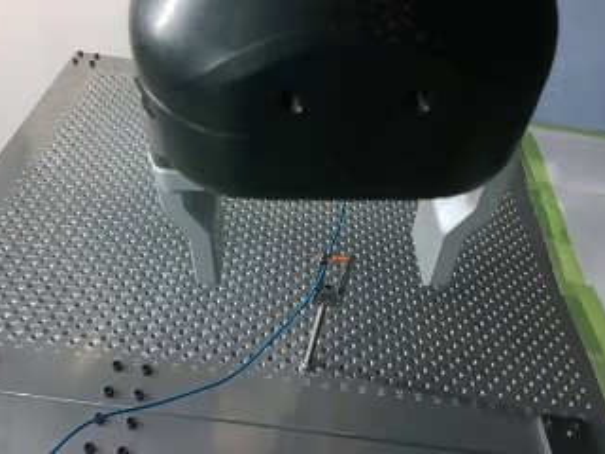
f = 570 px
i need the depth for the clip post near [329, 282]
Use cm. 57.6 centimeters.
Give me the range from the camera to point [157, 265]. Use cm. 69.5 centimeters.
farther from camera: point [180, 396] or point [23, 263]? Point [23, 263].
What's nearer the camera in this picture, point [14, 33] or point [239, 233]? Point [239, 233].
